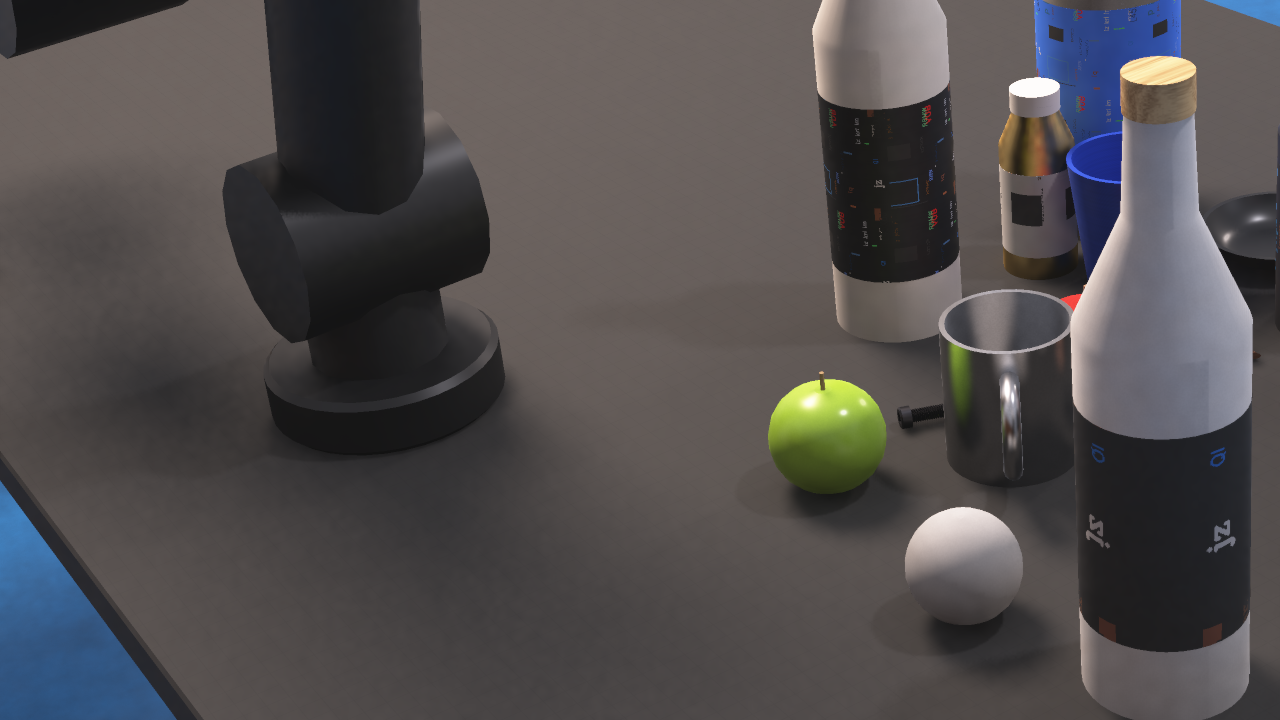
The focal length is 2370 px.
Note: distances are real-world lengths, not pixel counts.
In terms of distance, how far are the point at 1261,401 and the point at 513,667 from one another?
444 millimetres

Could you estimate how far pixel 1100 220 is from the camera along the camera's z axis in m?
1.386

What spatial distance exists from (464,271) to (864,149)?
0.240 metres

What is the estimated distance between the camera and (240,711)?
1.156 meters

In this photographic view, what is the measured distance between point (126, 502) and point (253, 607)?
0.150 meters

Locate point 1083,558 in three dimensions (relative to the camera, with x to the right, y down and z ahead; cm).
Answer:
(19.8, 8.9, 105.7)

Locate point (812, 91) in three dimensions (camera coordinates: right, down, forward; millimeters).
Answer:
(128, -199, 1752)

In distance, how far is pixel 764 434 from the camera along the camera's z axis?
1328mm

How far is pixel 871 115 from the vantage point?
4.377ft

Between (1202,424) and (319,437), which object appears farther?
(319,437)

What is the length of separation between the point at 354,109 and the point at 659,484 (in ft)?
0.857

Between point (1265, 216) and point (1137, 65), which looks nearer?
point (1137, 65)

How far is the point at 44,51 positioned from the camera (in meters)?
2.023

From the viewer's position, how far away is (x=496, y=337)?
1.399m

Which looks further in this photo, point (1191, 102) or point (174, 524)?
point (174, 524)

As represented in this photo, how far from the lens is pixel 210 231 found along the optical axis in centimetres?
165.7

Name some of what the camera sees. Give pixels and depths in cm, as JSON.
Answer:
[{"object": "mug", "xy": [1008, 390], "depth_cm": 120.1}, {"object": "ball", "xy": [963, 566], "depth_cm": 111.5}]

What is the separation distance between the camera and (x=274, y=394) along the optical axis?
1372 mm
